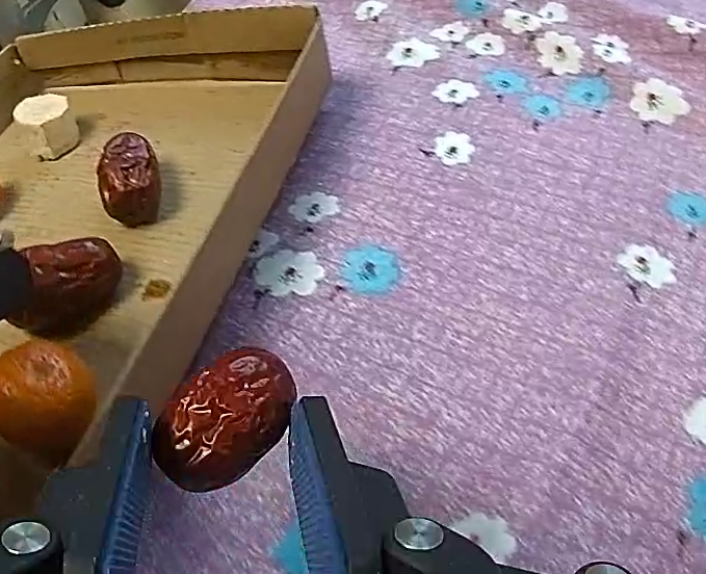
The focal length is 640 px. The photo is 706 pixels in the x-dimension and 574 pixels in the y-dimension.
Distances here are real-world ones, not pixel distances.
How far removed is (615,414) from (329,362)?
0.094 m

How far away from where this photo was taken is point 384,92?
30.3 cm

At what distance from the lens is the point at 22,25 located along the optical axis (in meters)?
1.827

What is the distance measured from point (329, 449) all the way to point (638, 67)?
25.1cm

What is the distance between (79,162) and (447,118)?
178mm

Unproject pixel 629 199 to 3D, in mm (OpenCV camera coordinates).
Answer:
(110, -32, 234)

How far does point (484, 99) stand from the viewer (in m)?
0.287

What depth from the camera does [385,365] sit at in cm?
20.6

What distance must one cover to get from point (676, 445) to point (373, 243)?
13.1cm

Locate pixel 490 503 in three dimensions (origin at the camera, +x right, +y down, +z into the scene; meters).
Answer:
(0.040, 0.060, 0.170)

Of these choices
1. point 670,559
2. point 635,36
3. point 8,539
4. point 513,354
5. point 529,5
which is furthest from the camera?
point 529,5

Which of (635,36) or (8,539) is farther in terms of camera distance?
(635,36)

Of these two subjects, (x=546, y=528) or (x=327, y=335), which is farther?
(x=327, y=335)

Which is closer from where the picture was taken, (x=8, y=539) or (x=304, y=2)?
(x=8, y=539)

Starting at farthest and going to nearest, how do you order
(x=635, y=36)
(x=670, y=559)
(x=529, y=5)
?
(x=529, y=5) > (x=635, y=36) > (x=670, y=559)

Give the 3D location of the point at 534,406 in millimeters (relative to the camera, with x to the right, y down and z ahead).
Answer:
(56, 36, 188)

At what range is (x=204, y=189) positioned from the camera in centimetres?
26.1

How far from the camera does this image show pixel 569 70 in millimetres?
287

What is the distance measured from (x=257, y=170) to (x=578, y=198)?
0.124 meters

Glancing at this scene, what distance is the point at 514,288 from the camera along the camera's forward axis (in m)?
0.217

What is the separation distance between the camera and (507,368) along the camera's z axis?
0.198 metres

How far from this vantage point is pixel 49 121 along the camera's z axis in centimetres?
28.2
